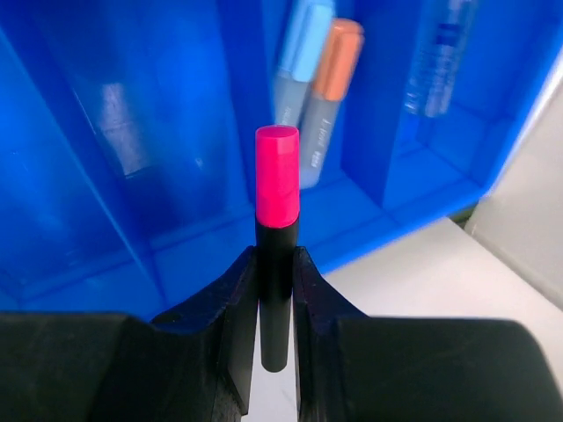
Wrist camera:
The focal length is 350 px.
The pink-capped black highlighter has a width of 15 millimetres.
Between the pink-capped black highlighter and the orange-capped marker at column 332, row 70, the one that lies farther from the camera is the orange-capped marker.
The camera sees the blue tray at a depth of 185 millimetres.
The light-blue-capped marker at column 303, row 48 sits 187 millimetres from the camera.
